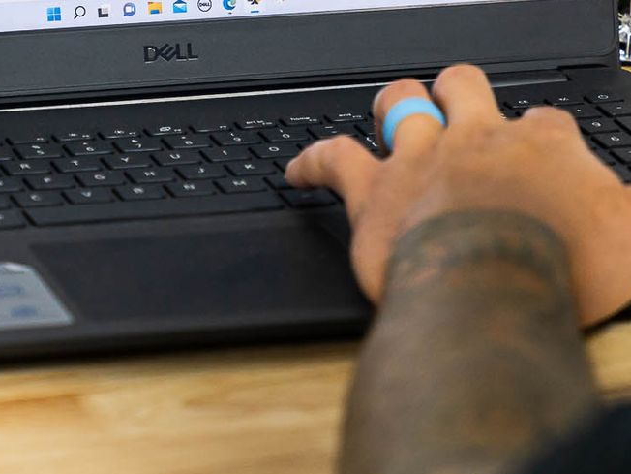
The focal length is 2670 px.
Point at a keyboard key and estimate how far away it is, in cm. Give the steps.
Position in the image: (154, 208)
Opposite edges: (28, 218), (281, 199)
Size in the image = sqrt((281 - 28)^2 + (218 - 199)^2) = 254 px
True size: about 8.8 cm
Distance = focal length * true size / size in the image = 2670 * 8.8 / 254 = 92.5 cm
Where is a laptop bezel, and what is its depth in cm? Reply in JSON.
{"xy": [127, 47], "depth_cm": 103.5}
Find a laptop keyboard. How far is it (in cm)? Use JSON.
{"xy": [123, 170], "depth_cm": 96.0}
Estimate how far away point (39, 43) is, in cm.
102.8
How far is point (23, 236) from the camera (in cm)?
90.5
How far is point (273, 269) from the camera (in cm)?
88.3
